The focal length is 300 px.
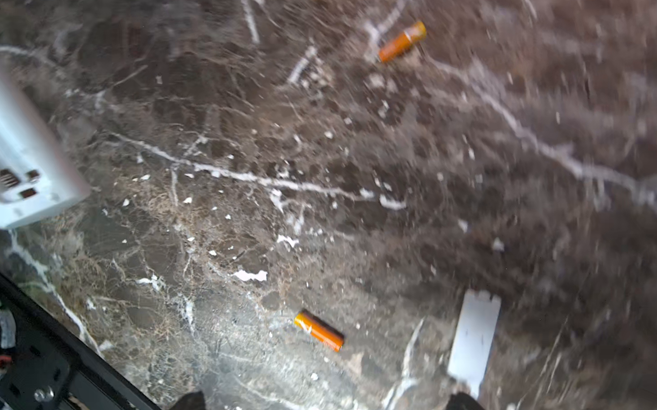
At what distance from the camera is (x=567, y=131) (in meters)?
0.239

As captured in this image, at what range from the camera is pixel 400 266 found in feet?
0.792

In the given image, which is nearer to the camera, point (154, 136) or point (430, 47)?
point (430, 47)

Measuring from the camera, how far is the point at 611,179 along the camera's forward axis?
0.227 metres

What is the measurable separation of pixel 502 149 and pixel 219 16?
0.294m

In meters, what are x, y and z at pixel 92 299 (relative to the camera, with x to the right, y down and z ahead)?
(-0.235, 0.089, 0.288)

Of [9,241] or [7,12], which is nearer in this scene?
[9,241]

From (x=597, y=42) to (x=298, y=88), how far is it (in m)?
0.239

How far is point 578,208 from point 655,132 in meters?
0.073

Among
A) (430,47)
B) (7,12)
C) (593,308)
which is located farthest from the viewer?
(7,12)

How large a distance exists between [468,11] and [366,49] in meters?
0.088

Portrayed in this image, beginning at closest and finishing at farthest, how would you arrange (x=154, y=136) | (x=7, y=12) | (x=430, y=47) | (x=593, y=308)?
(x=593, y=308) → (x=430, y=47) → (x=154, y=136) → (x=7, y=12)

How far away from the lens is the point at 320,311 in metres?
0.246

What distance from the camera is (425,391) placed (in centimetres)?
22.0

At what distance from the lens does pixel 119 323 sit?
278 mm

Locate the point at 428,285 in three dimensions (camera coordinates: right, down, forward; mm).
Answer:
(79, 60, 235)

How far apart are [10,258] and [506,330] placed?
0.489 metres

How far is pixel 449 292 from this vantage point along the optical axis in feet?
0.757

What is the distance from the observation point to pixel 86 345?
28.1cm

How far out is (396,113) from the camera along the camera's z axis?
10.54 inches

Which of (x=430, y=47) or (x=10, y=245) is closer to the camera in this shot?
(x=430, y=47)

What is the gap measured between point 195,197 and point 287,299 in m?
0.128

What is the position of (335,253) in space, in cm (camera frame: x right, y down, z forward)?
(0.6, 4.0, 25.3)
